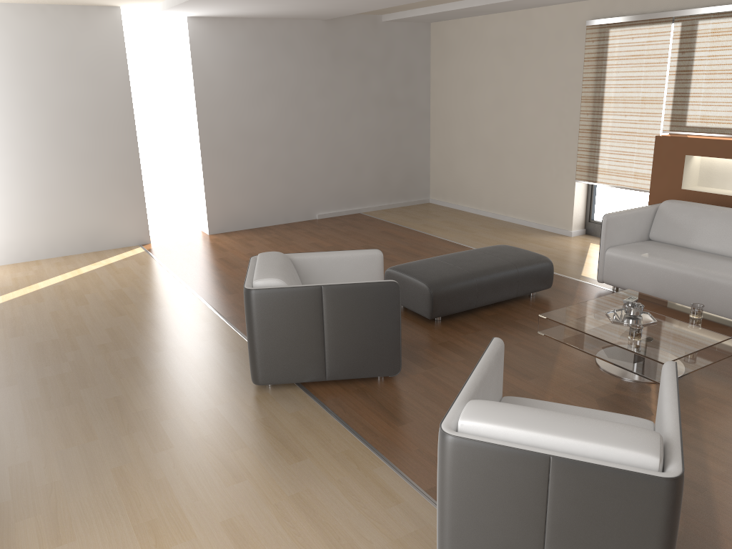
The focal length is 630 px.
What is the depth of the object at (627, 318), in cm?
401.8
